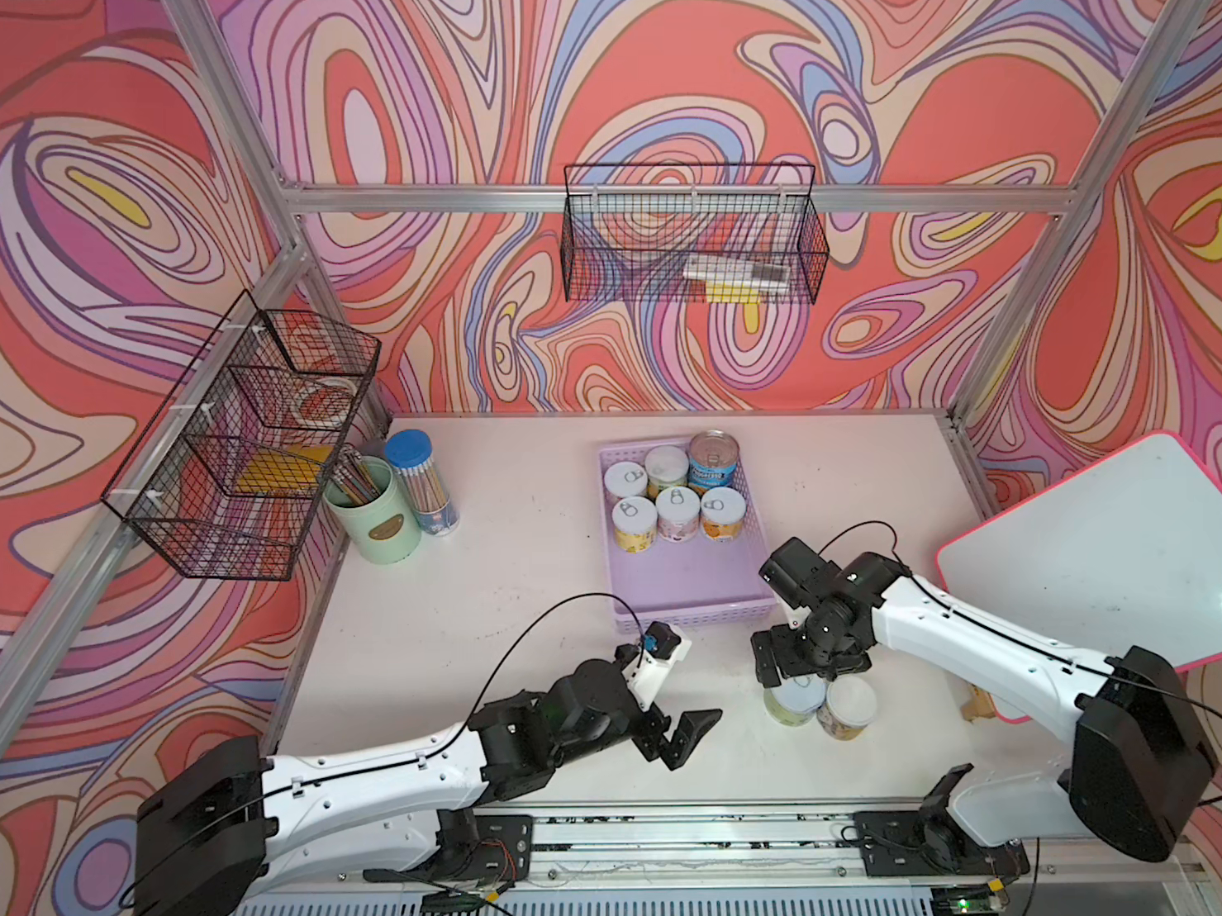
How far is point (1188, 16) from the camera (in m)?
0.723
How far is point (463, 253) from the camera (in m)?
0.998
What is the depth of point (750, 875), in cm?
74.4
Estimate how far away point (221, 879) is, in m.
0.407
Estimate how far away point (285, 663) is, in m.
0.948
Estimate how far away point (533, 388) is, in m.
1.215
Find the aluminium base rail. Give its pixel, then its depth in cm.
(583, 876), 73.6 cm
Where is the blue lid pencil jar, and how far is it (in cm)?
(410, 454), 90.1 cm
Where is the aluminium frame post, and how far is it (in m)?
(1080, 215), 0.916 m
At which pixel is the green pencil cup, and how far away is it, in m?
(363, 496), 0.937 m
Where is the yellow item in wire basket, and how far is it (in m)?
(292, 469), 0.725 m
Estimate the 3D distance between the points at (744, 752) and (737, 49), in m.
0.937
